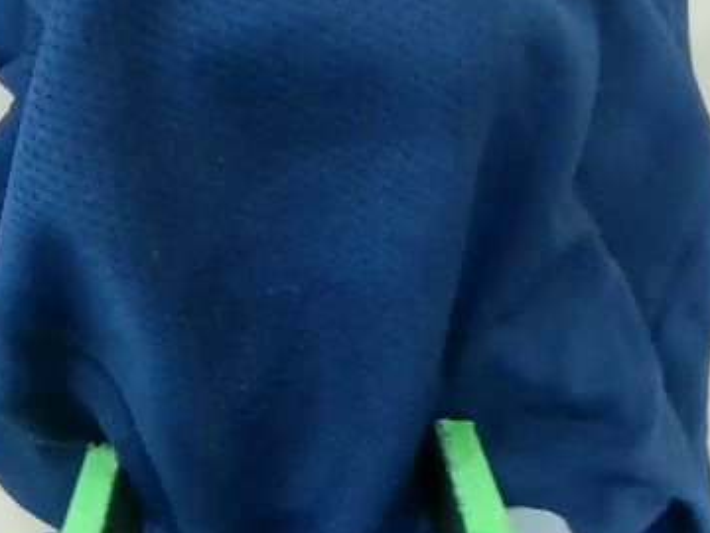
Distance of the crumpled navy garment at (320, 188) from the lens?
Roughly 9.3 centimeters
Range to the point at (663, 66)?
Roughly 12.1 centimeters
Calculate the distance from the crumpled navy garment at (320, 188) to the point at (521, 202).
Roughly 3.4 centimeters
Going by depth from the camera, is the point at (671, 257) the nearer one relative to the point at (397, 127)? Return a boolean.
False
Report the depth value at the point at (624, 121).
Roughly 12.3 centimeters
Work out how far the point at (52, 210) is from the camera's viewpoint.
Roughly 8.6 centimeters
From where this photo was taken, how far away is the point at (521, 202)?
Roughly 10.9 centimeters
how far the point at (624, 121) from the point at (52, 210)
Roughly 9.7 centimeters
